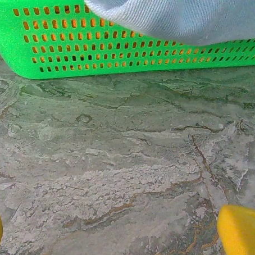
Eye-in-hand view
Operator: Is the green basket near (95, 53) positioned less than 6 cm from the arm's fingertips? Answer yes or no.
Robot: no
